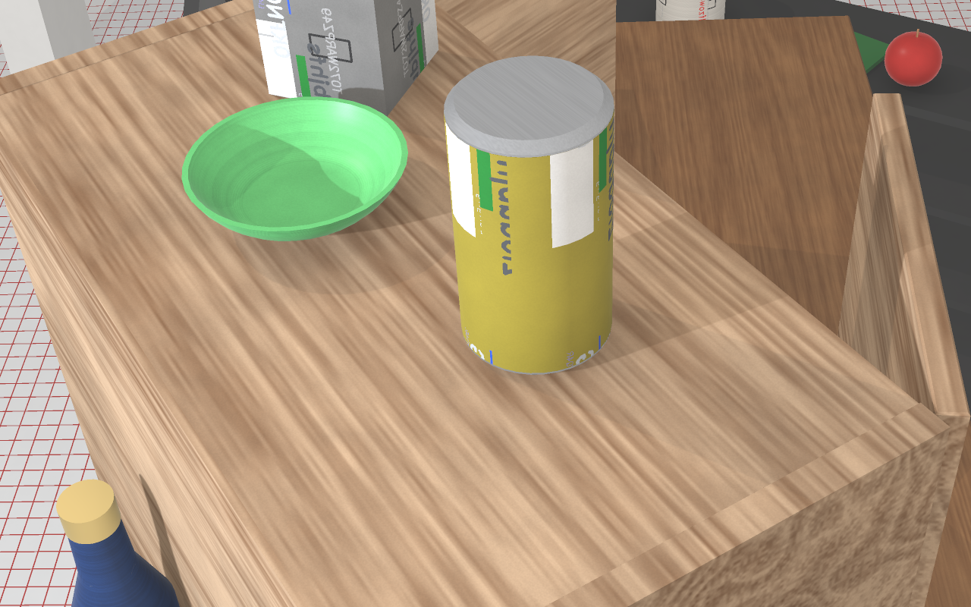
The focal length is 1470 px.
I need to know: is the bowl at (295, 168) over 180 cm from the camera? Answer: No.
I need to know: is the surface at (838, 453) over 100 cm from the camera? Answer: No.
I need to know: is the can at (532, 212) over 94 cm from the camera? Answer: No.
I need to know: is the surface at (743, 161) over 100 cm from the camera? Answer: Yes.
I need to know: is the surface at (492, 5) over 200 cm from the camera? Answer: No.
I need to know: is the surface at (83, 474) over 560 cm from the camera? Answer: No.
